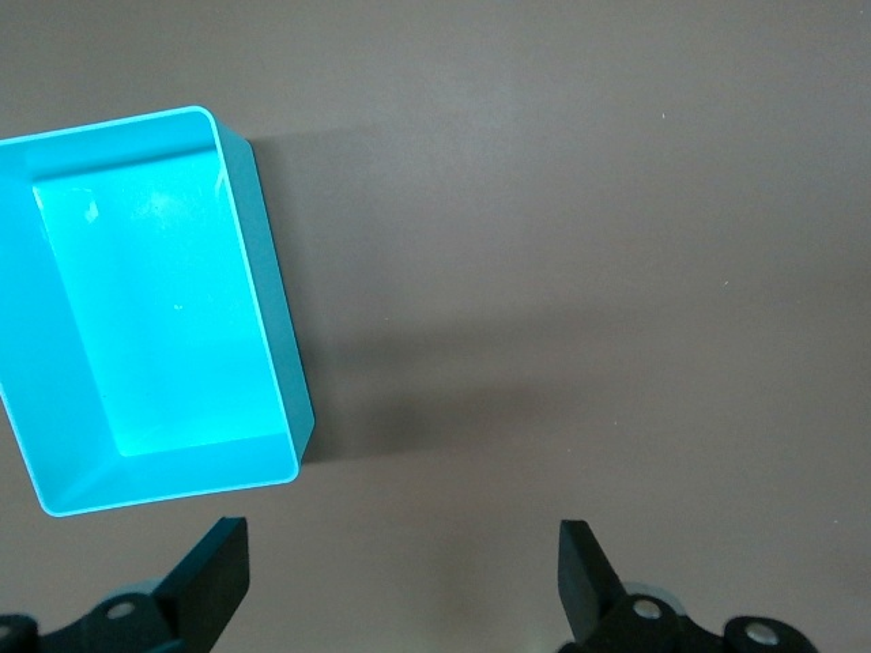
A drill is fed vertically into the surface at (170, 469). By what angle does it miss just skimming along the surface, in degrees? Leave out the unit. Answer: 0
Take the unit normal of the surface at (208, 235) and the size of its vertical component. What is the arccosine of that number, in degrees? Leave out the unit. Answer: 0
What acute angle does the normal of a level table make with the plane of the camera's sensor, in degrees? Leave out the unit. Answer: 78
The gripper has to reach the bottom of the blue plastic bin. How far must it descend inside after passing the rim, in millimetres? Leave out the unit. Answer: 105
